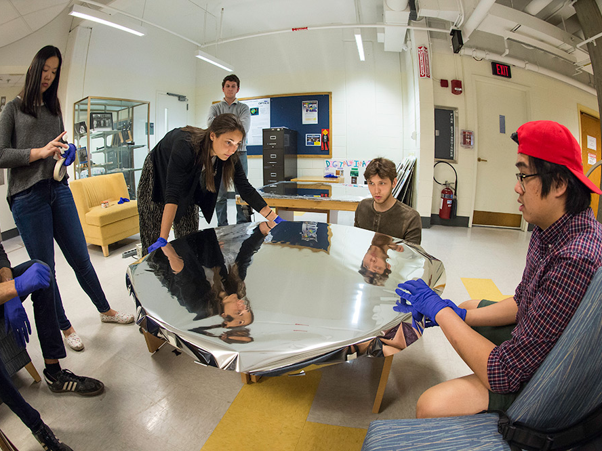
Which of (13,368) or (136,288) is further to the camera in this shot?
(13,368)

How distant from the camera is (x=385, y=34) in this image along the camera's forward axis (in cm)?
498

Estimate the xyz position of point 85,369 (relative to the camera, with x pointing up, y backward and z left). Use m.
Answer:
(-0.79, -1.79, 1.19)

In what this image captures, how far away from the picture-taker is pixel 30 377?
1.71m

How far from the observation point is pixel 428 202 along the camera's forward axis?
5.21 metres

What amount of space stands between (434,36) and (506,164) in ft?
6.85

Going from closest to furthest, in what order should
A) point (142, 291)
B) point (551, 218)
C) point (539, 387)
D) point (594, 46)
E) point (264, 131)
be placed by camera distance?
1. point (539, 387)
2. point (551, 218)
3. point (142, 291)
4. point (594, 46)
5. point (264, 131)

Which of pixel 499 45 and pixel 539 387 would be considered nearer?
pixel 539 387

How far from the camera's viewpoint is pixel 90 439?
4.37 ft

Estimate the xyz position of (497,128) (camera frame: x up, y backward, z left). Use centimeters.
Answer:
(132, -455, -265)

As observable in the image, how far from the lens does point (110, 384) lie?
166cm

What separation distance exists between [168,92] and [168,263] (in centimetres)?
411

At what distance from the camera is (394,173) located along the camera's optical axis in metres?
2.13

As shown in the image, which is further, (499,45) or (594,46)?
(499,45)

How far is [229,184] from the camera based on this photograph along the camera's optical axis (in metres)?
2.21

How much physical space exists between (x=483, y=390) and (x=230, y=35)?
19.6 feet

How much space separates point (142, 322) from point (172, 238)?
3428mm

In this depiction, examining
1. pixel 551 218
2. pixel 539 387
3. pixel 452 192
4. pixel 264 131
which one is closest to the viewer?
pixel 539 387

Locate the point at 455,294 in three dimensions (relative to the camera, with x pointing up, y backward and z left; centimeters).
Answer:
(-58, -281, -130)

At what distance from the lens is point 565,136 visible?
3.05 ft

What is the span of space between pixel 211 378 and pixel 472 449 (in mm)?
1301

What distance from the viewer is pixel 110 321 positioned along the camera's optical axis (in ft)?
7.44

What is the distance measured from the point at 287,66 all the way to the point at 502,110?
3582mm
